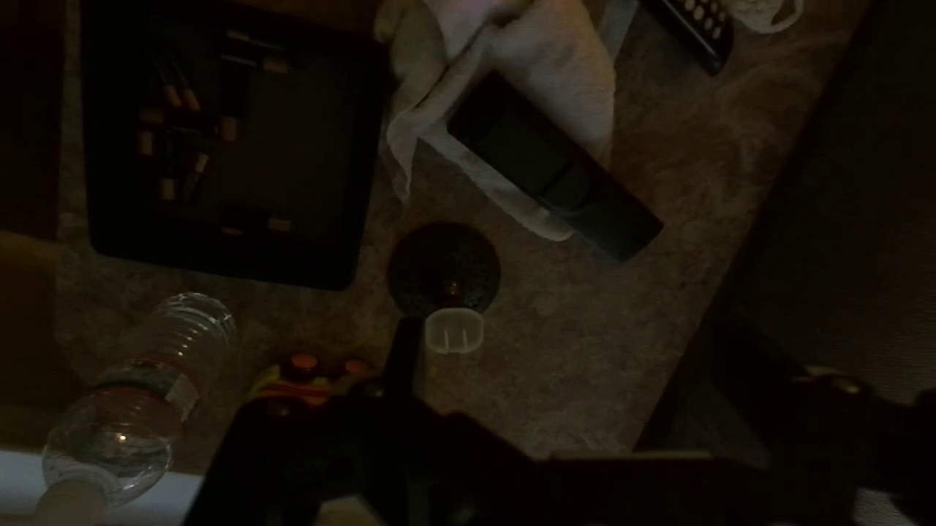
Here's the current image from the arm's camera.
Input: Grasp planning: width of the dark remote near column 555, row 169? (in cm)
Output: I'd put it at 5.0 centimeters.
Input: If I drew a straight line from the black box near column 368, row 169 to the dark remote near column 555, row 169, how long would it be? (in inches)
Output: Looks like 5.1 inches.
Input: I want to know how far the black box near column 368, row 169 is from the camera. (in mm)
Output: That's 363 millimeters.
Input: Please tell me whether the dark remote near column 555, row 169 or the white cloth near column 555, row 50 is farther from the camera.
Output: The farther one is the dark remote.
